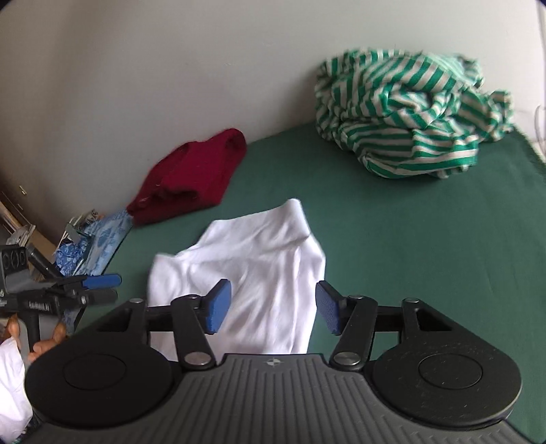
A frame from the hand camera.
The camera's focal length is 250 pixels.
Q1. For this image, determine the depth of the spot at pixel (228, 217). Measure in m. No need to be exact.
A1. ~0.37 m.

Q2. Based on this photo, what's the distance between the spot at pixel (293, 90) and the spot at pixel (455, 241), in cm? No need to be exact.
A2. ~38 cm.

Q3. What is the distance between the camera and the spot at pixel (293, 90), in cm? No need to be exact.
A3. ~42 cm.

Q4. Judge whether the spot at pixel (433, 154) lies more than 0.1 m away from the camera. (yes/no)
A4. Yes.

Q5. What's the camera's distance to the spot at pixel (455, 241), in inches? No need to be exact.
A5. ~7 in.

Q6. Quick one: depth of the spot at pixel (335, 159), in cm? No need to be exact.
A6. ~34 cm.

